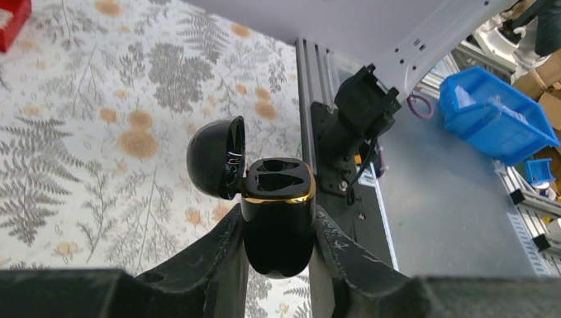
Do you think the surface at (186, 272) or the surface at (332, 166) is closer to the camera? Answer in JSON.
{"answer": "surface at (186, 272)"}
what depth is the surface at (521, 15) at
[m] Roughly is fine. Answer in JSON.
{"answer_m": 1.28}
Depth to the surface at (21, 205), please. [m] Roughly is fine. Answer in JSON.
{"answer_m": 0.34}
